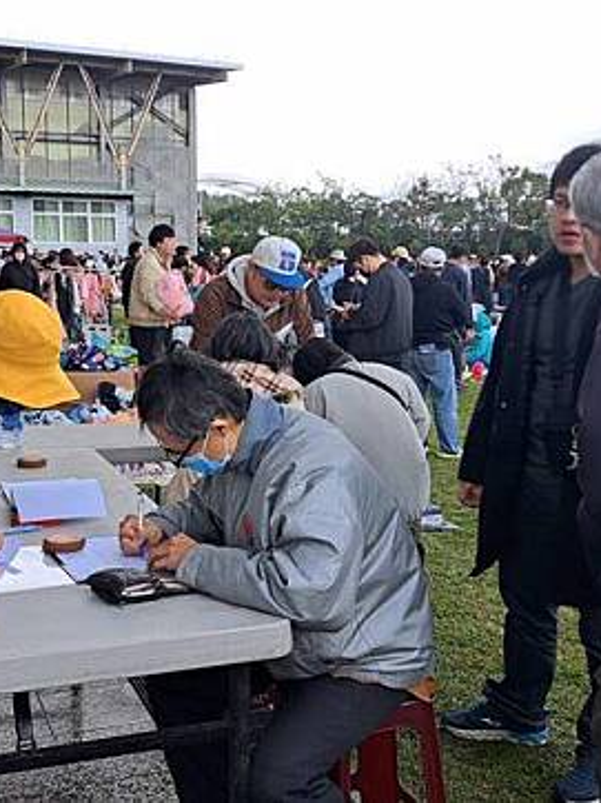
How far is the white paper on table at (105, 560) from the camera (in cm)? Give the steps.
Edge pixels: (67, 573), (142, 557)
Real size ≈ 16.2 cm
Size in the image = √((142 − 67)² + (573 − 557)²) = 77 px
Focal length ≈ 1000 px
Depth = focal length × real size ÷ size in the image = 1000 × 16.2 ÷ 77 = 210.4 cm
